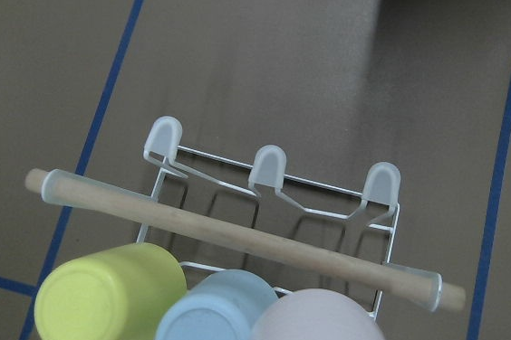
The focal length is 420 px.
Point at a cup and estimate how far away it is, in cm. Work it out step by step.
Position in the image: (103, 303)
Opposite edges: (34, 320), (185, 282)
Size in the image = √((185 − 34)² + (320 − 282)²) = 156 px
Physical size ≈ 9.7 cm
Distance = focal length × physical size / size in the image = 420 × 9.7 / 156 = 26.1 cm
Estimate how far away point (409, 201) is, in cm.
40.0
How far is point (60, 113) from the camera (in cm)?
43.3
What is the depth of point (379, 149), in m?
0.410
